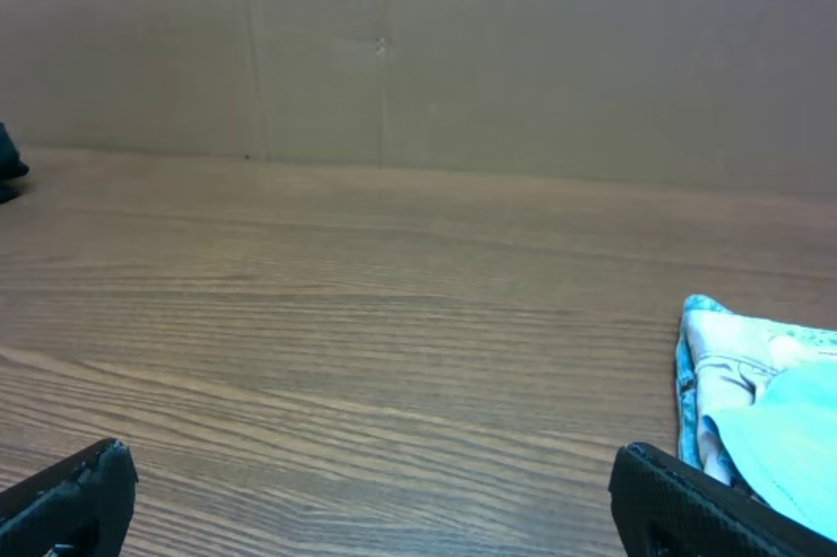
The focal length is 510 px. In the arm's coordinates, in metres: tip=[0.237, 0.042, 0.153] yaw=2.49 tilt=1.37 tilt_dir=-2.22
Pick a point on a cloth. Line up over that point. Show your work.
Cloth: at (801, 439)
Where the gripper would land: below the picture
Gap right in the picture ≈ 0.199 m
Gap up in the picture ≈ 0.093 m
Picture right, in the arm's axes = (cos(yaw), sin(yaw)) = (cos(2.49), sin(2.49)) = (-0.795, 0.606)
Picture up, in the arm's axes = (-sin(yaw), cos(yaw)) = (-0.606, -0.795)
Move = gap right × picture right + gap up × picture up = 0.199 × (-0.795, 0.606) + 0.093 × (-0.606, -0.795) = (-0.215, 0.047) m
Target = tip + move = (0.237, 0.042) + (-0.215, 0.047) = (0.022, 0.089) m
Distance to move = √((-0.215)² + 0.047²) = 0.220 m
Lined up already (within 0.02 m)? 0.220 ≥ 0.02, so no
